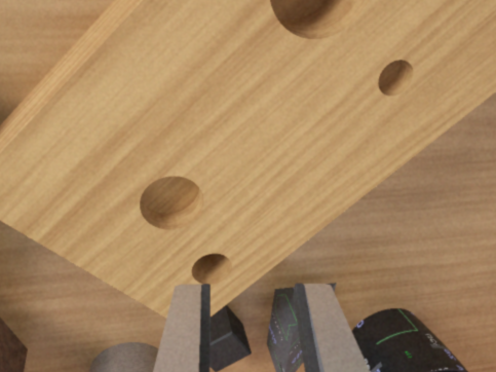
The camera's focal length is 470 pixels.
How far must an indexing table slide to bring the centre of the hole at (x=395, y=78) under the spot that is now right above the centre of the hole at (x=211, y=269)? 11.0 centimeters
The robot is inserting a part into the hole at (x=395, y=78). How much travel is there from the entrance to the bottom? 1.1 centimeters
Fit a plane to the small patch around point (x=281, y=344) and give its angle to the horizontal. 90°
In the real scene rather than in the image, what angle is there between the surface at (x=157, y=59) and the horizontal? 0°
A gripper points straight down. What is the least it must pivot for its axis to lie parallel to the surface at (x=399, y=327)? 9°
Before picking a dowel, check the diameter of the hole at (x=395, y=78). 1.4 centimeters
